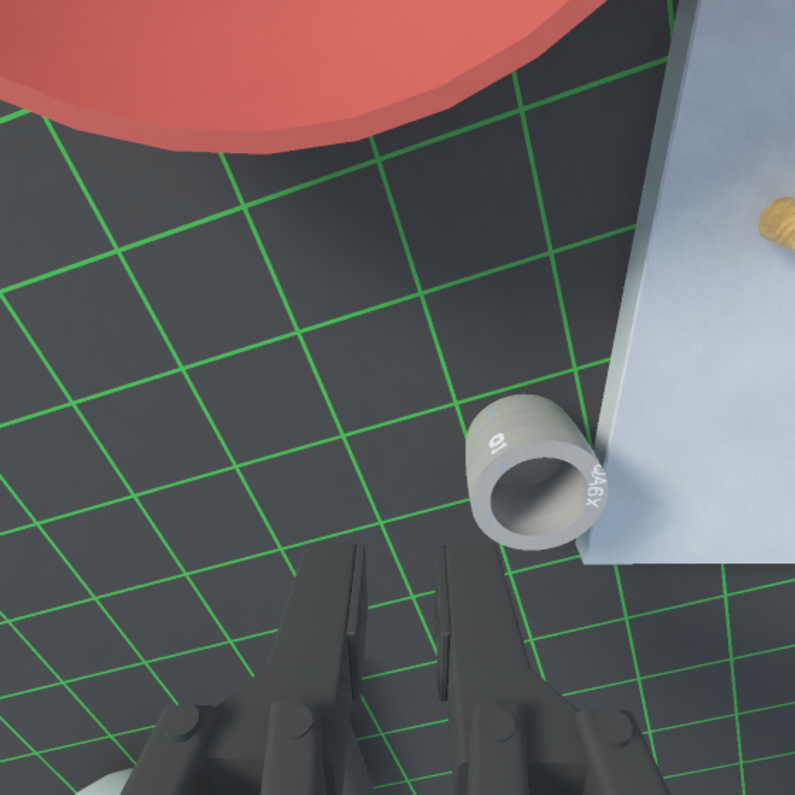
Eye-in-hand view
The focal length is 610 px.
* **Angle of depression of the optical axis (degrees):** 62 deg
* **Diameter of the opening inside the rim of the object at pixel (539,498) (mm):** 22 mm
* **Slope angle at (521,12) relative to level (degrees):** 65 deg
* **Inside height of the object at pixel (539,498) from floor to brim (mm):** 18 mm
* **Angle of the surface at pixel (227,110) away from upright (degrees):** 25 deg
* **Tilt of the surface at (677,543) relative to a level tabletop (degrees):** 0 deg
